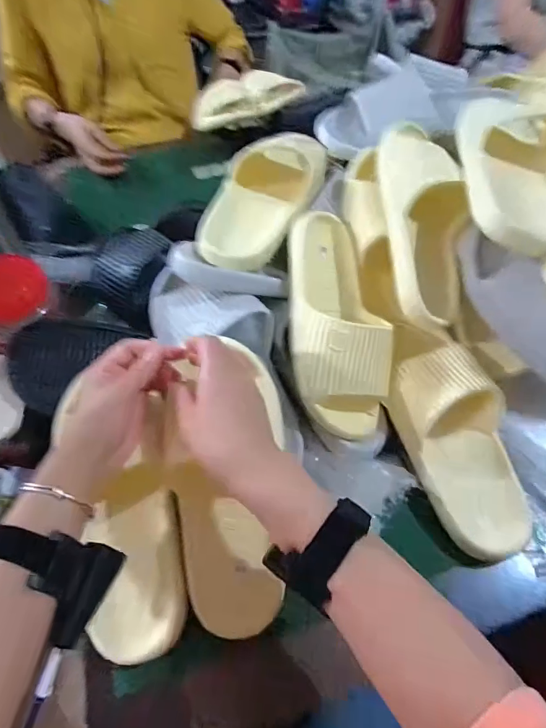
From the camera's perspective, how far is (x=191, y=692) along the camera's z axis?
36.4cm

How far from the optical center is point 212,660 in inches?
14.86

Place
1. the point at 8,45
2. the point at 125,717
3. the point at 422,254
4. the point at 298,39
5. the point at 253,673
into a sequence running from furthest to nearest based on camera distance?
the point at 298,39
the point at 8,45
the point at 422,254
the point at 253,673
the point at 125,717

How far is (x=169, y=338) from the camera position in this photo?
1.539 ft

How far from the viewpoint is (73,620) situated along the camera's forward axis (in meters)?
0.305

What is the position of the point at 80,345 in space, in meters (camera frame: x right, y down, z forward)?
(-0.235, -0.022, 0.524)

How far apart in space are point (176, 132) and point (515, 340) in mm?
943

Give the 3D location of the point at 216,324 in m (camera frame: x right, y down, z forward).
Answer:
(-0.058, -0.040, 0.441)

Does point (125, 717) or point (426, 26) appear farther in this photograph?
point (426, 26)

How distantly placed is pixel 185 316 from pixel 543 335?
1.240ft

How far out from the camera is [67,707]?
0.338 meters

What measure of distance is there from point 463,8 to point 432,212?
1.316 meters

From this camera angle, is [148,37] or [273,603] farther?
[148,37]

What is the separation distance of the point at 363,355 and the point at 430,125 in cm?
30.2

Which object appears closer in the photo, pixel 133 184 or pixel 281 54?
pixel 133 184

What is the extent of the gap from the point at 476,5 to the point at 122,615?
1653 millimetres

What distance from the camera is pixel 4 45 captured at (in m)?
0.854

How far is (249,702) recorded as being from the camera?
0.373m

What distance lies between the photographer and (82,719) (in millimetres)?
340

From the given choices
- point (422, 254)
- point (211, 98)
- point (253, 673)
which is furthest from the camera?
point (211, 98)

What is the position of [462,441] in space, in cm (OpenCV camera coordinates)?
(19.4, 8.0, 44.0)

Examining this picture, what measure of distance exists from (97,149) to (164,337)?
0.540 meters

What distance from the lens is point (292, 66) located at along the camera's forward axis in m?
1.268
